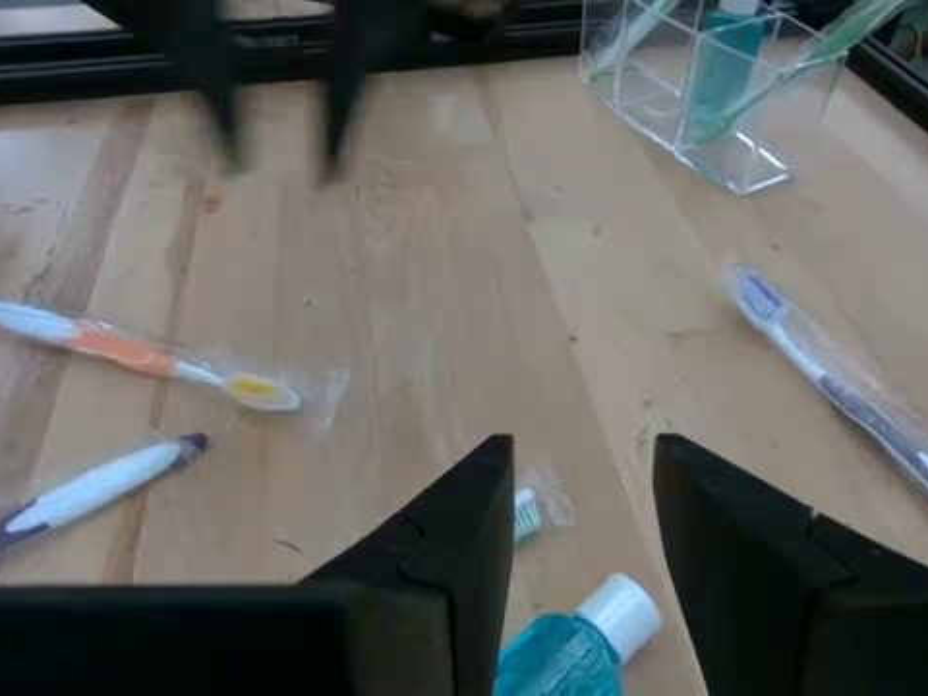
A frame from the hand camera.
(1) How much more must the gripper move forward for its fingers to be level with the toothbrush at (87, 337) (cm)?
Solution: Approx. 17.9 centimeters
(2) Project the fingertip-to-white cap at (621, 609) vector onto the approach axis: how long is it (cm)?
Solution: Approx. 6.2 centimeters
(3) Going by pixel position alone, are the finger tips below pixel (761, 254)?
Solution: Yes
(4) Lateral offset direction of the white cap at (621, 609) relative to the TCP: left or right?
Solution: Right
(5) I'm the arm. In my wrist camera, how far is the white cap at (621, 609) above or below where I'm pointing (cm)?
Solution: 9.2 centimeters down
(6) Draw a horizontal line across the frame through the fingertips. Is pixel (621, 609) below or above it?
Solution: Below
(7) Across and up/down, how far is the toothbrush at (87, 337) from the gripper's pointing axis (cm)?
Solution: 21.6 centimeters left, then 4.0 centimeters down
